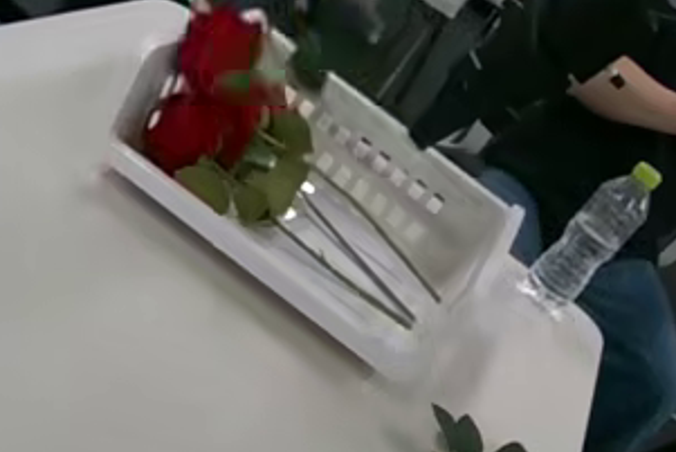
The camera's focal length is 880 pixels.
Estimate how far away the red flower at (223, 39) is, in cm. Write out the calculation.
Actual span: about 7.4 cm
Endpoints: (202, 91), (235, 12)
Span in pixels = sqrt((235 - 202)^2 + (91 - 12)^2) = 86 px
Distance from the camera = focal length * actual span / span in pixels = 880 * 7.4 / 86 = 75.7 cm
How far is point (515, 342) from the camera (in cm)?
98.2
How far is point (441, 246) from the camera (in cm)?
96.1
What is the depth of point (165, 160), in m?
0.799
